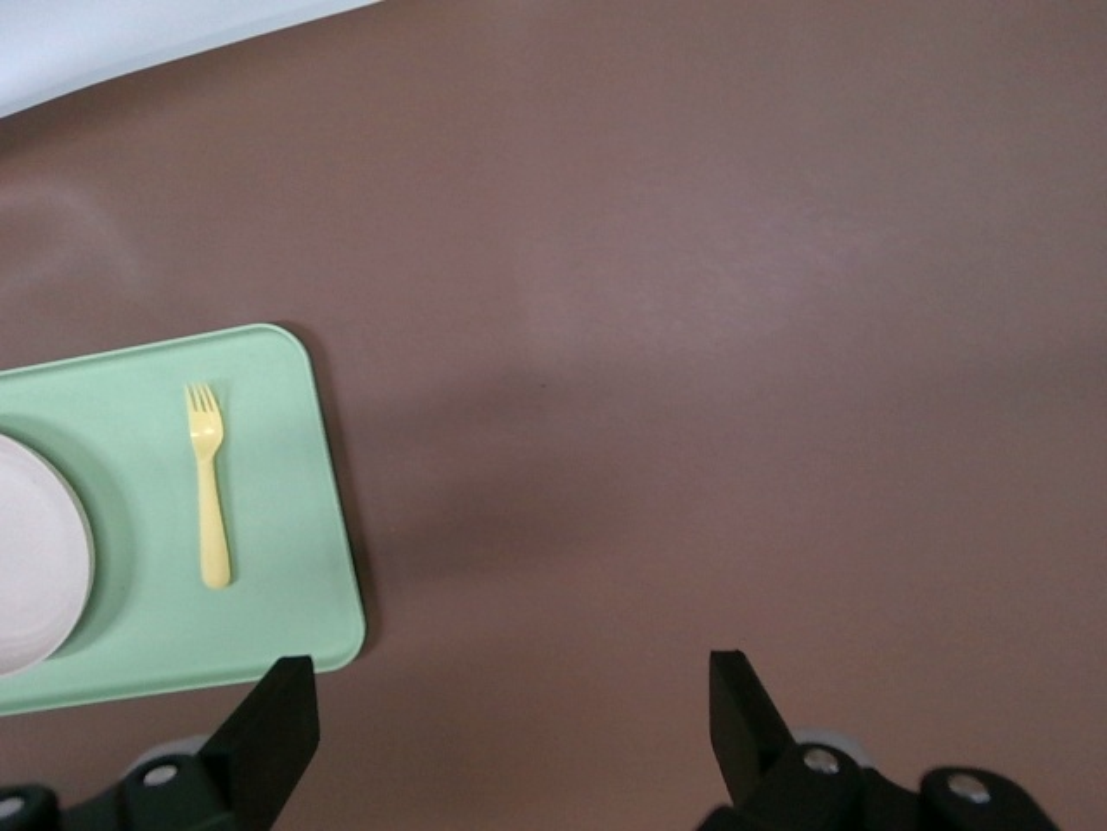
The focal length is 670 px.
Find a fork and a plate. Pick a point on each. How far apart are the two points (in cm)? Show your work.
Fork: at (204, 423), depth ≈ 49.7 cm
Plate: at (44, 527), depth ≈ 51.1 cm
Offset across the image ≈ 15.5 cm
Depth offset = 51.1 - 49.7 = 1.4 cm
Straight-line distance = sqrt(offset across the image^2 + depth offset^2) = sqrt(15.5^2 + 1.4^2) = 15.6 cm
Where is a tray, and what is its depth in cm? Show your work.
Location: (106, 416)
Edge pixels: (138, 347), (185, 687)
Size in pixels = sqrt((185 - 138)^2 + (687 - 347)^2) = 343 px
Actual size ≈ 26.7 cm
Distance from the camera = focal length * actual size / size in pixels = 670 * 26.7 / 343 = 52.2 cm
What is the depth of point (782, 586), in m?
0.48
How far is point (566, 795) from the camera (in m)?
0.51
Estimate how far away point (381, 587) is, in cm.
50.6
